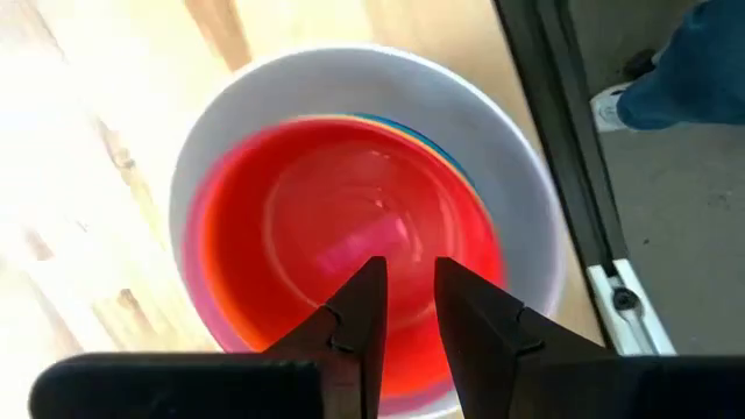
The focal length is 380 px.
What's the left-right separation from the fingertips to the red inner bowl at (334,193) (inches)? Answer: Roughly 1.1 in left for the red inner bowl at (334,193).
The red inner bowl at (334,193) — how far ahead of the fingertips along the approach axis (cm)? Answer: 6.9 cm in the pointing direction.
